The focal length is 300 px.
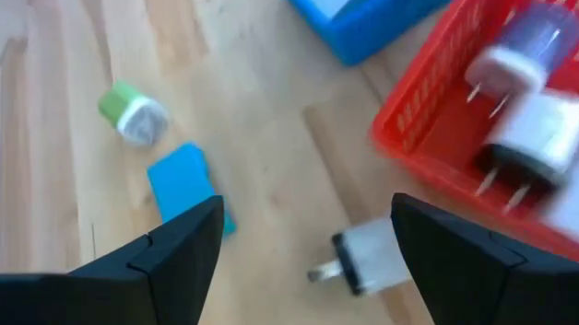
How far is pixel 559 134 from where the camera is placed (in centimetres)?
11.9

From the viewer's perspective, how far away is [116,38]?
0.258 meters

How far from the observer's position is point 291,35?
0.684 feet

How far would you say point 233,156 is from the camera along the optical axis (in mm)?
194

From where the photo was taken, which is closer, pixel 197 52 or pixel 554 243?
pixel 554 243

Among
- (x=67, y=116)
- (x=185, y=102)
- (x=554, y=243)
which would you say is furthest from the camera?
(x=67, y=116)

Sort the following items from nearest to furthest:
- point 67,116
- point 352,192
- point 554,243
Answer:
point 554,243
point 352,192
point 67,116

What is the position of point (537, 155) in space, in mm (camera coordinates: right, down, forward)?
(98, -3, 119)

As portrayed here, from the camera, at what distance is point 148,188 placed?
8.05 inches

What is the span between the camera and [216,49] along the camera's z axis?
0.224 m

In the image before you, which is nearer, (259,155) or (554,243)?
(554,243)

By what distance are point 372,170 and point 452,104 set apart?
5.6 centimetres

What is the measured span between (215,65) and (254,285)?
154 mm

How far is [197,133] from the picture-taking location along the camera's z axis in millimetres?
207

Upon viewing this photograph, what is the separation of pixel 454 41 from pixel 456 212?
0.083 meters

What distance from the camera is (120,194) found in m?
0.210

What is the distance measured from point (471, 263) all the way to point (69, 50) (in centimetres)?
34.3

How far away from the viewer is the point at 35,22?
0.981 ft

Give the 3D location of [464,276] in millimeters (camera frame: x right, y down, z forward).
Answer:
(41, 27, 71)

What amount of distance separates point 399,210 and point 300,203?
3.11 inches

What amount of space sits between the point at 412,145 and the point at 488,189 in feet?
0.129

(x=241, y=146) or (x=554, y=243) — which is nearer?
(x=554, y=243)

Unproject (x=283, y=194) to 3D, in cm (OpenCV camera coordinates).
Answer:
(-0.4, 1.9, 17.8)
